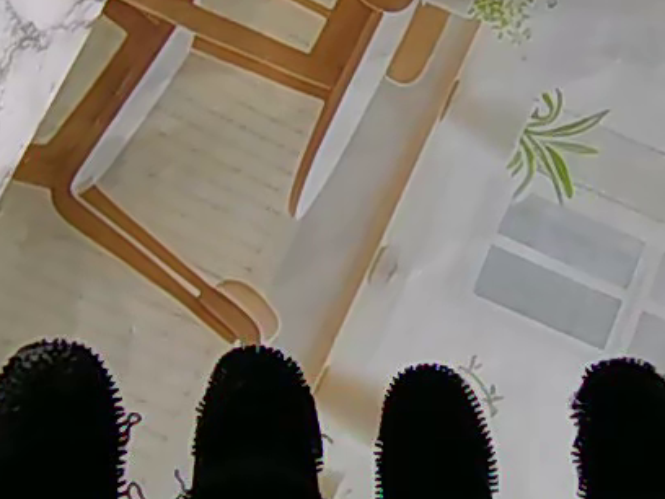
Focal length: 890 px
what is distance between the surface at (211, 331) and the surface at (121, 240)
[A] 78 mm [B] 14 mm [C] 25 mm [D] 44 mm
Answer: [A] 78 mm
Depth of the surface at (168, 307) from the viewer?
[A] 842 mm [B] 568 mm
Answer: [B] 568 mm
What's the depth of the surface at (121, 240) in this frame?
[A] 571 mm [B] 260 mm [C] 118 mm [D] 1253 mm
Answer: [A] 571 mm
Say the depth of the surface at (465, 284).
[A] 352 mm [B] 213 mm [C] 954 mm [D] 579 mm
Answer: [D] 579 mm
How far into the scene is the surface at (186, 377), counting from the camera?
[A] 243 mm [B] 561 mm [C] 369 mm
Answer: [B] 561 mm
